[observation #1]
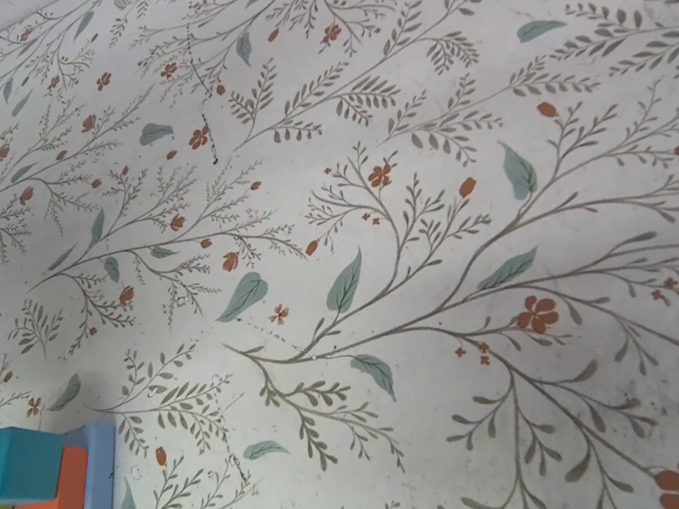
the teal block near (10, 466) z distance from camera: 21.3 cm
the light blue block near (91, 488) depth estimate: 24.2 cm
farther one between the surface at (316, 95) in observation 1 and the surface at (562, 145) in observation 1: the surface at (316, 95) in observation 1
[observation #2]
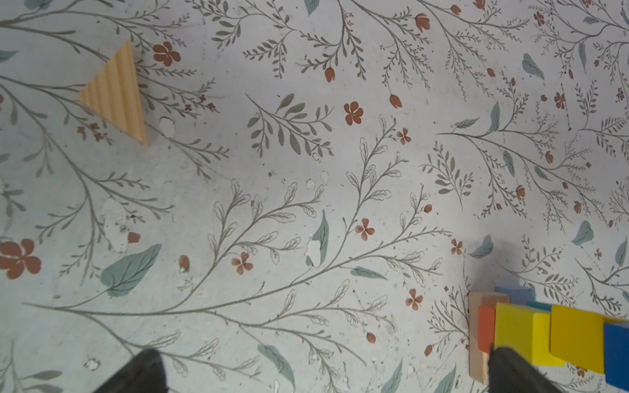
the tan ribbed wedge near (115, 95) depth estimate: 18.6 cm
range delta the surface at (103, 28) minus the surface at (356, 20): -5.7 cm
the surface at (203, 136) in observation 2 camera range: 21.4 cm
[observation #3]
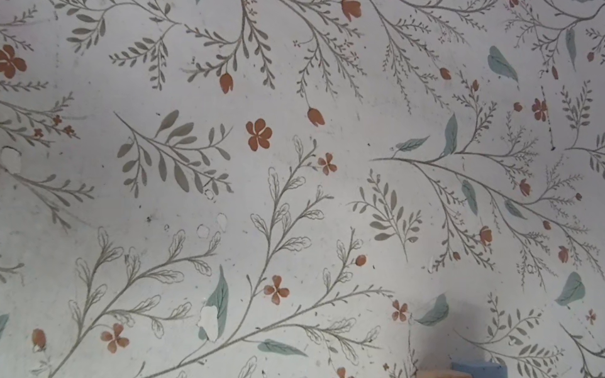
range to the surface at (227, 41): 23.6 cm
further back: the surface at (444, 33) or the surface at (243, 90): the surface at (444, 33)
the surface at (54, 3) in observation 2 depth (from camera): 19.1 cm
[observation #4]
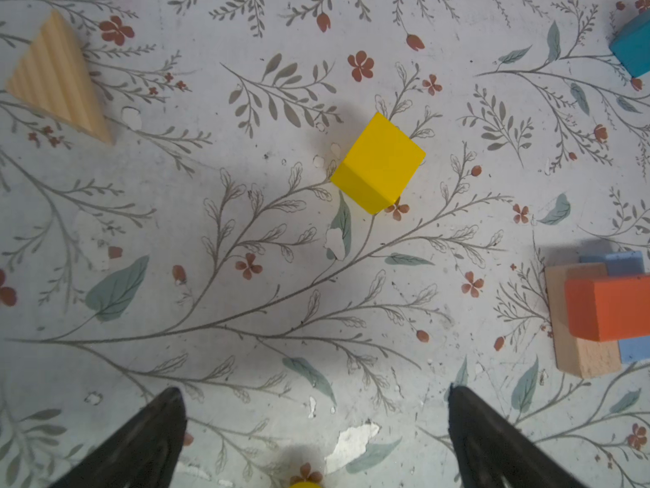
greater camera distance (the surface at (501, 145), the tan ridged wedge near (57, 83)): the surface at (501, 145)
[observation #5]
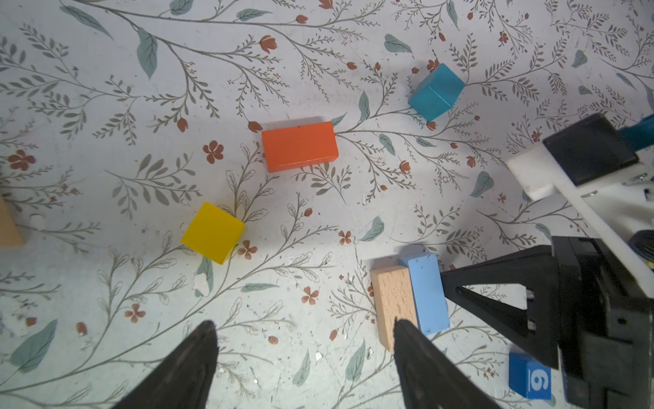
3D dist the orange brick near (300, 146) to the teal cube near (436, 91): 13.2 cm
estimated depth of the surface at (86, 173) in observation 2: 19.2 cm
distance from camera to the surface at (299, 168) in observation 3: 24.7 cm
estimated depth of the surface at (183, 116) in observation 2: 21.0 cm
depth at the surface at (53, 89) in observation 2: 18.9 cm
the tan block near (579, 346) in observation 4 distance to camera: 16.2 cm
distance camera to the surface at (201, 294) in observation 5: 17.6 cm
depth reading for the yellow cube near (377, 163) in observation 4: 12.9 cm
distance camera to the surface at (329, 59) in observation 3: 27.2 cm
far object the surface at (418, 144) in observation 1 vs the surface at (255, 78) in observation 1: the surface at (255, 78) in observation 1
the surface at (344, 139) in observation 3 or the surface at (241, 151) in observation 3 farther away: the surface at (344, 139) in observation 3
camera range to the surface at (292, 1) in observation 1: 35.6 cm
